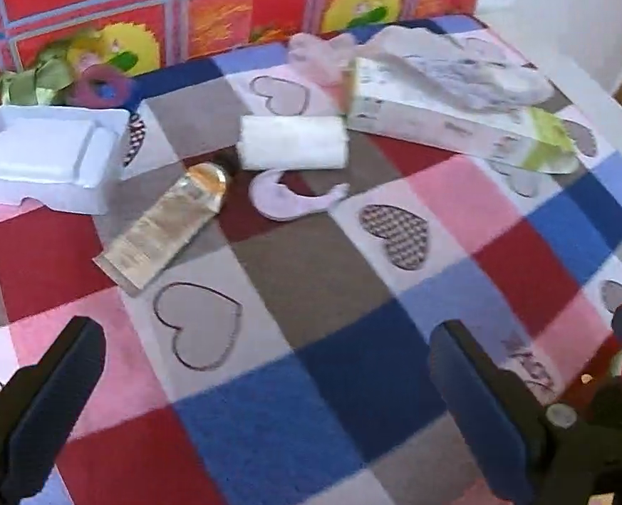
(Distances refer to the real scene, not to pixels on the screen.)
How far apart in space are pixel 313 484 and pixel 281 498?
0.73 inches

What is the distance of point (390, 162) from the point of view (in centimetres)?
33.6

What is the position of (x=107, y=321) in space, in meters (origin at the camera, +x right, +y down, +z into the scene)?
(-0.116, 0.043, 0.232)

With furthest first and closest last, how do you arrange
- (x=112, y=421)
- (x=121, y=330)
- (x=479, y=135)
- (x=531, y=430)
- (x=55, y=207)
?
(x=479, y=135) → (x=55, y=207) → (x=121, y=330) → (x=112, y=421) → (x=531, y=430)

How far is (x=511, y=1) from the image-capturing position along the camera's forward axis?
56.7 cm

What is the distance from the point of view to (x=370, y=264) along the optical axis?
285 millimetres

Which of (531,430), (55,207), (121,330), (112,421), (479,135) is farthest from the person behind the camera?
(479,135)

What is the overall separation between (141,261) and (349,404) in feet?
0.492

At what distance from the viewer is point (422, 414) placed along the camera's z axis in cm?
23.8

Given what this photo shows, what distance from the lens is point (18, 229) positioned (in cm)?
24.6

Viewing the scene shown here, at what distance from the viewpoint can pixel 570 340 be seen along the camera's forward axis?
0.923ft

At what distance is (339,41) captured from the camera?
379mm

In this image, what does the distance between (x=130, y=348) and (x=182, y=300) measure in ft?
0.139

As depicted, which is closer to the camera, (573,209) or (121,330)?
(121,330)

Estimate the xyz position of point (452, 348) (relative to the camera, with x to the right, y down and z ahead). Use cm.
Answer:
(3.6, 2.5, 10.5)

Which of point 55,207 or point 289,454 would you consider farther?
point 55,207

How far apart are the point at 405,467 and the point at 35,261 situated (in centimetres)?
25.4

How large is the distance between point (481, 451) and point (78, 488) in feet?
0.655

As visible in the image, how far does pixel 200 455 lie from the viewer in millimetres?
206

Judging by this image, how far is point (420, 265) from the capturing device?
0.291 m

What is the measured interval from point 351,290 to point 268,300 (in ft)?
0.171

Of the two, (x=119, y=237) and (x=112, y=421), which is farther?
(x=119, y=237)

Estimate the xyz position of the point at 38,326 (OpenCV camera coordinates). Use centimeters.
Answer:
(-15.8, 4.8, 21.9)
